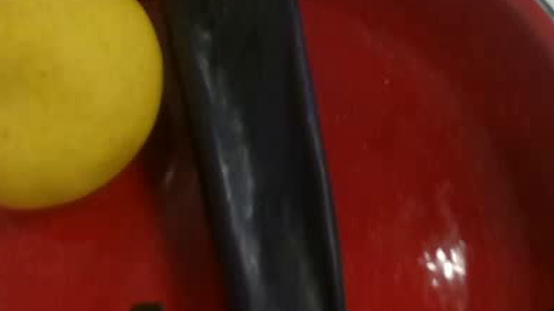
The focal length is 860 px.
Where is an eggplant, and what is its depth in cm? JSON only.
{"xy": [253, 159], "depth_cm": 23.8}
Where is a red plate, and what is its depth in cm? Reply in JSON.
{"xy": [468, 114], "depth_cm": 26.2}
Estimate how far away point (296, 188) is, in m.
0.236
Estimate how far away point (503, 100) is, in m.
0.254
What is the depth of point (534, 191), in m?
0.249
